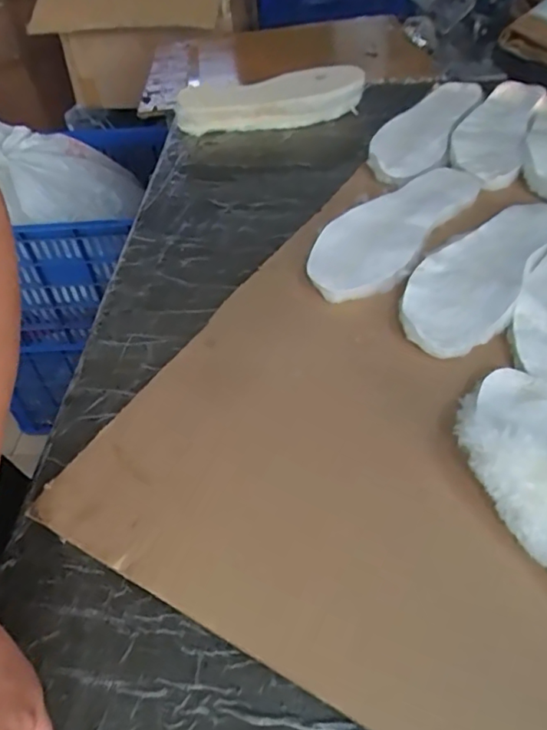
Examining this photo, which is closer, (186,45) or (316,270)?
(316,270)

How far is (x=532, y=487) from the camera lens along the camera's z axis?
1.045 feet

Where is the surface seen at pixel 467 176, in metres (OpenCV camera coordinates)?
(0.219, -0.213, 0.619)

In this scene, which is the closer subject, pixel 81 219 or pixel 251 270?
pixel 251 270

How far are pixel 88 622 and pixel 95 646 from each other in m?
0.015

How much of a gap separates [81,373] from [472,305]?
332 mm

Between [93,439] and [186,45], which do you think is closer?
[93,439]

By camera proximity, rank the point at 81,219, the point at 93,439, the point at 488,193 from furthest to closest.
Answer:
the point at 81,219
the point at 488,193
the point at 93,439

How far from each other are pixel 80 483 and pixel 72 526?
0.108ft

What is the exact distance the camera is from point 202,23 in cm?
114.3

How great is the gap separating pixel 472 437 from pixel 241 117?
1.875ft

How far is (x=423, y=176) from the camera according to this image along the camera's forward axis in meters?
0.610

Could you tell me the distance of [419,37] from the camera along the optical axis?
3.503 feet

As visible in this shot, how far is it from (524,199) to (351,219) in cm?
19.8

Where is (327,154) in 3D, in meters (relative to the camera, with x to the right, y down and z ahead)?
(0.069, -0.271, 0.710)

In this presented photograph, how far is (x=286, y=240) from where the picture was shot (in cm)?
56.6

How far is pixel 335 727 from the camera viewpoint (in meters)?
0.278

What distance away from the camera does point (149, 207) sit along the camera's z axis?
2.055 ft

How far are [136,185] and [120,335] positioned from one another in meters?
0.677

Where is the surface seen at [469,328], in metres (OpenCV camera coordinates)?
(0.160, -0.030, 0.443)

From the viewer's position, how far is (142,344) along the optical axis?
47.3 centimetres

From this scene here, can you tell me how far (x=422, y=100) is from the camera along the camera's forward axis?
747mm

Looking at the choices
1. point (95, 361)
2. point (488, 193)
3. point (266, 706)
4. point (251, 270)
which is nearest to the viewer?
point (266, 706)
